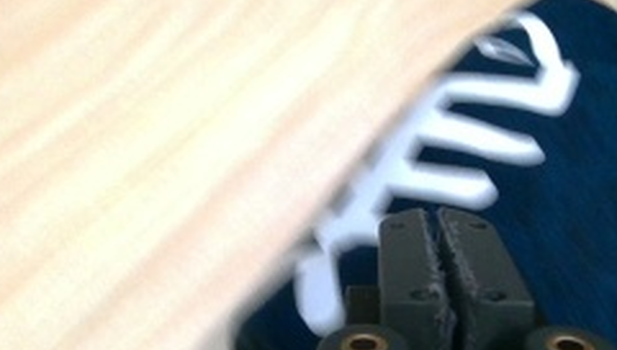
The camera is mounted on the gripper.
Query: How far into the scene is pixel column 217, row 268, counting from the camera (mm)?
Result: Around 209 mm.
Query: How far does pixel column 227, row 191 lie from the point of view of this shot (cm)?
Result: About 22.6 cm.
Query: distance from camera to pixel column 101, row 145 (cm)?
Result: The camera is 24.0 cm from pixel column 101, row 145.
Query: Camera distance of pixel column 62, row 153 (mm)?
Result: The camera is 239 mm from pixel column 62, row 153.
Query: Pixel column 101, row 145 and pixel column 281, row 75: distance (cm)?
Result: Just about 8.0 cm.
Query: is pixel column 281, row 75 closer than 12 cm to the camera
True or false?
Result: false
